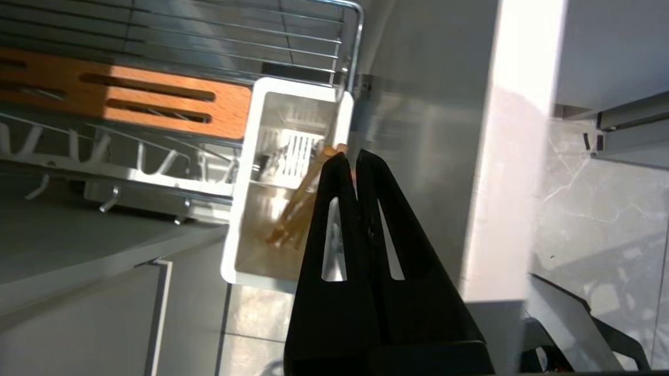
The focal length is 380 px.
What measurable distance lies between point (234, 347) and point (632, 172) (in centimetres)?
100.4

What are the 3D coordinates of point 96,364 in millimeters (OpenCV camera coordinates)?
(-209, 155, 316)

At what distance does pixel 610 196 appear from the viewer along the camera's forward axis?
880 mm

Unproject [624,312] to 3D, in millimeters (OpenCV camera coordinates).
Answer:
(700, 301, 916)

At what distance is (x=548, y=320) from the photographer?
64.0 cm

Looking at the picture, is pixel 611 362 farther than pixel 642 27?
Yes

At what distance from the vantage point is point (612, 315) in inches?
35.99

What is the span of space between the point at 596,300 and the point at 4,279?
1.102 meters

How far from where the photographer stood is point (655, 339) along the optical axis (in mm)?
928

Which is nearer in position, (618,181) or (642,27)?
(642,27)

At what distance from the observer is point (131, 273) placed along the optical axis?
0.374 meters

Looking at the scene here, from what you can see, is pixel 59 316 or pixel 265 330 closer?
pixel 59 316

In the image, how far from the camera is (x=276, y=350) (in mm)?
865

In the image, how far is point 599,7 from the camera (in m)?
0.420

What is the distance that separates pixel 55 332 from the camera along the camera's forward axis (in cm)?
26.7

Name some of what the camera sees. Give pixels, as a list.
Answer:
- white utensil cup (287,179)
- slotted wooden strip (100,92)

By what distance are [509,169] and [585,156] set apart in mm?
915

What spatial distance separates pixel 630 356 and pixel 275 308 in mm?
683
